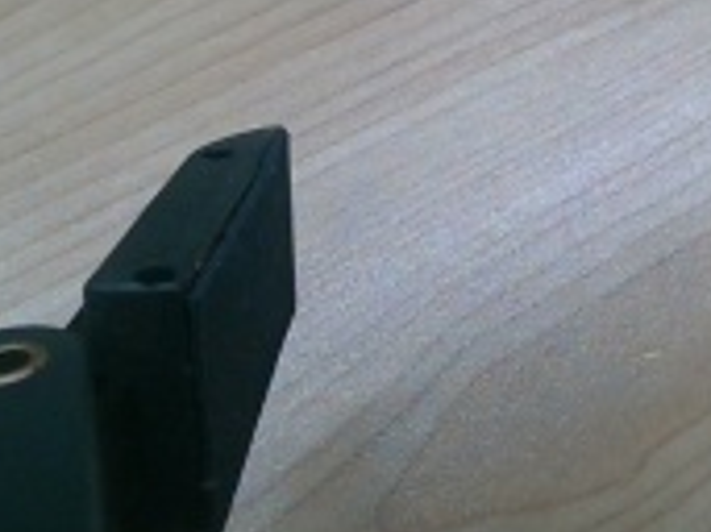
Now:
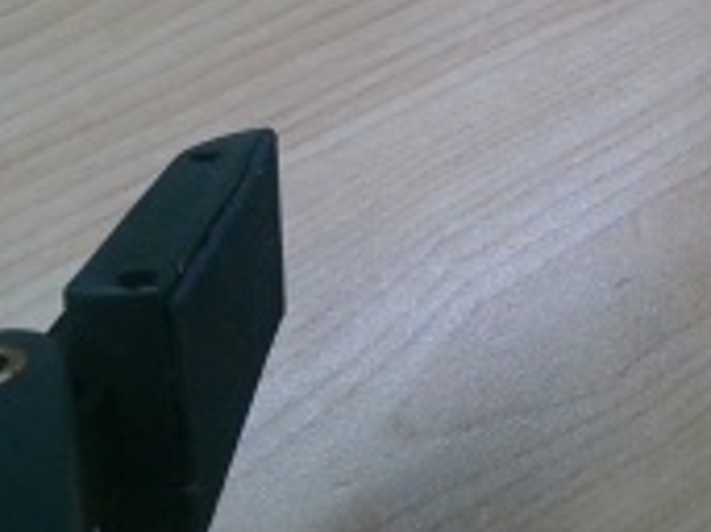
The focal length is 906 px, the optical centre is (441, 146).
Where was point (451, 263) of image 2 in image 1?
[450, 320]
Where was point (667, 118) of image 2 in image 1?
[703, 147]
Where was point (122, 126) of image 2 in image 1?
[81, 142]
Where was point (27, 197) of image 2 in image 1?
out of view
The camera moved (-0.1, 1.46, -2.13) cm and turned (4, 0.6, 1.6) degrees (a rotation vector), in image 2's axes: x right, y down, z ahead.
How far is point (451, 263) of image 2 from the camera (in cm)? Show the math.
Same point in image 1: (450, 320)
Lens distortion: small
Corrected for the turn = (450, 320) rotated by (-4, -0.6, -1.6) degrees = (446, 386)
Shift in y = 386 − 263 = 123 px
Pixels from centre = 386 − 146 = 240 px
Depth = (focal length × move down − pixels from centre × move ahead) / shift = (906 × 1.46 − 240 × (-2.13)) / 123 = (1322.76 − (-511.2)) / 123 = 1833.96 / 123 = 14.9 cm
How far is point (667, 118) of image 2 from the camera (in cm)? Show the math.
Same point in image 1: (703, 147)
Lens distortion: small
Corrected for the turn = (703, 147) rotated by (-4, -0.6, -1.6) degrees = (694, 203)
Shift in y = 203 − 118 = 85 px
Pixels from centre = 203 − 146 = 57 px
Depth = (focal length × move down − pixels from centre × move ahead) / shift = (906 × 1.46 − 57 × (-2.13)) / 85 = (1322.76 − (-121.41)) / 85 = 1444.17 / 85 = 17.0 cm
